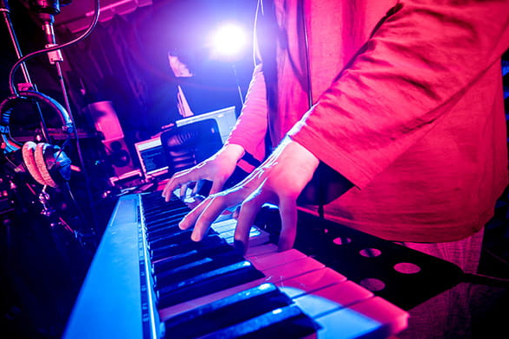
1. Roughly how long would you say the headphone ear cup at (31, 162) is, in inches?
approximately 3.0 in
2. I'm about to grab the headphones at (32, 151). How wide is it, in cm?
approximately 18.3 cm
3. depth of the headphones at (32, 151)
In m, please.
approximately 0.484 m
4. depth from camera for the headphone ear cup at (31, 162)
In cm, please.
approximately 47.3 cm
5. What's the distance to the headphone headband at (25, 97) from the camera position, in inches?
approximately 21.3 in
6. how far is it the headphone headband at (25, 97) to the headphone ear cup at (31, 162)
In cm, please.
approximately 16.0 cm
